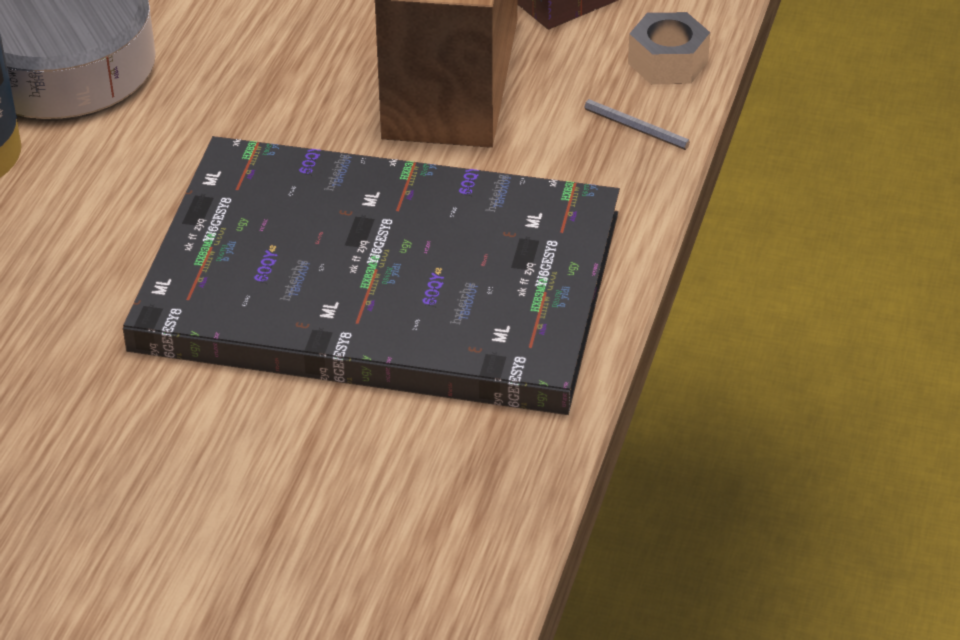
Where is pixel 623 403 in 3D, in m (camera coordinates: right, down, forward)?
(0.056, 0.032, 0.848)

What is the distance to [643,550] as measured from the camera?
6.098 feet

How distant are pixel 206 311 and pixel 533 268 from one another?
0.132 metres

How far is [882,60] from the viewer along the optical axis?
2.362 meters

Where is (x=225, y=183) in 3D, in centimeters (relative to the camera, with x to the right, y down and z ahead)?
(-10.7, -5.8, 92.2)

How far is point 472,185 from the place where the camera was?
3.018 feet

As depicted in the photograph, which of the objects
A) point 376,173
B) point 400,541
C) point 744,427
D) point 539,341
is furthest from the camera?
point 744,427

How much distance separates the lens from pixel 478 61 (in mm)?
928

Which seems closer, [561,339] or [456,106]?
[561,339]

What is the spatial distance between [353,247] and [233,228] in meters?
0.051

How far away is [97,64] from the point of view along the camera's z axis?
958 mm

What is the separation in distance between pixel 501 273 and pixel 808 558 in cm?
103.2

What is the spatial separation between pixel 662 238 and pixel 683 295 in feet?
3.877

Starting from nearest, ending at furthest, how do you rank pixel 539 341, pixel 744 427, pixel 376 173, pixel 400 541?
pixel 400 541
pixel 539 341
pixel 376 173
pixel 744 427

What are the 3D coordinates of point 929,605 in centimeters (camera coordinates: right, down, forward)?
(37.3, 23.7, 181.4)

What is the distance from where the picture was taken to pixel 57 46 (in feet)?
3.141

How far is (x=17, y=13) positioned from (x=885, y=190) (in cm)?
137.3

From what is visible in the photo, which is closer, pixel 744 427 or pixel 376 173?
pixel 376 173

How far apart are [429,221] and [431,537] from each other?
0.161 meters

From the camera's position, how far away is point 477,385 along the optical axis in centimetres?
84.0

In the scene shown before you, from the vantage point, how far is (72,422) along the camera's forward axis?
83.9 centimetres

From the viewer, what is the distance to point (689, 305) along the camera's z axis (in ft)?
6.827
